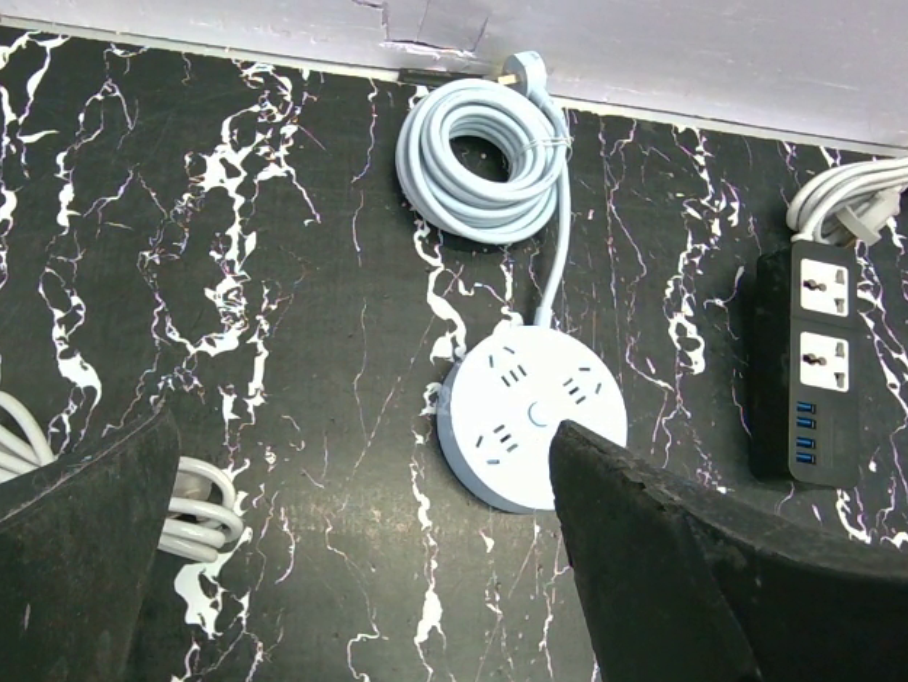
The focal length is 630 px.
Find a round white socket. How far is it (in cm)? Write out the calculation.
Pixel: (532, 381)
Edges: (457, 477), (596, 355)
Apparent size = √((596 − 457)² + (477 − 355)²) = 185 px
Physical size ≈ 11.2 cm
Distance from the camera = focal length × physical size ÷ apparent size = 630 × 11.2 ÷ 185 = 38.1 cm
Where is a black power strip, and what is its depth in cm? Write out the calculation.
Pixel: (802, 327)
Edges: (803, 242), (803, 480)
Apparent size = 480 − 242 = 238 px
Physical size ≈ 15.4 cm
Distance from the camera = focal length × physical size ÷ apparent size = 630 × 15.4 ÷ 238 = 40.8 cm
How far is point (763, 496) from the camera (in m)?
0.401
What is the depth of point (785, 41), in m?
0.437
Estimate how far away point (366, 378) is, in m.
0.382
